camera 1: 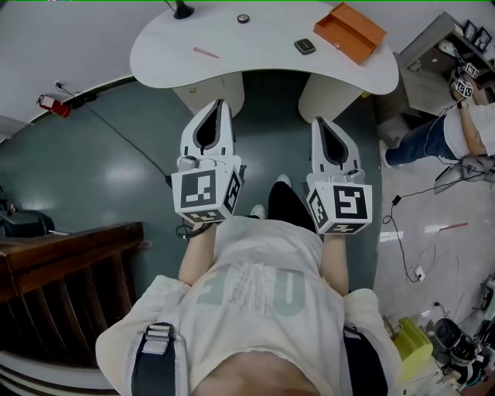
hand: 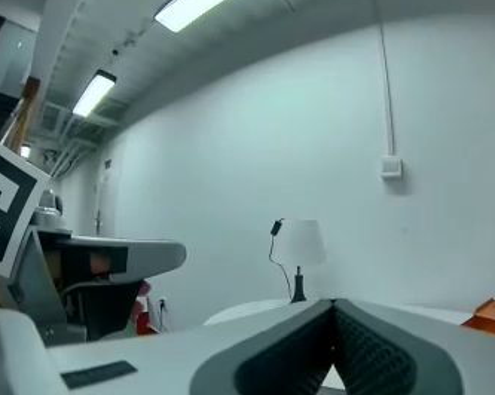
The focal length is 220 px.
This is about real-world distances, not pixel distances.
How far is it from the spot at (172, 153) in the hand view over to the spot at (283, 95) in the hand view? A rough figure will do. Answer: 4 ft
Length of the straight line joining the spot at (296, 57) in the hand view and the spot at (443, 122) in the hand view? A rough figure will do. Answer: 3 ft
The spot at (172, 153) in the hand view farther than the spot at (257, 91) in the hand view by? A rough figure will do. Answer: 2 ft
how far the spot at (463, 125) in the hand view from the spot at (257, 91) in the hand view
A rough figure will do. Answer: 4 ft
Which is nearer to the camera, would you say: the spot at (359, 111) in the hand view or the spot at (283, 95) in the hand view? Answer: the spot at (359, 111) in the hand view
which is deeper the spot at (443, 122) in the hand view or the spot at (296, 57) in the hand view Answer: the spot at (296, 57) in the hand view
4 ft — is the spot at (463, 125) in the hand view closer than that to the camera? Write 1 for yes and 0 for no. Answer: 1
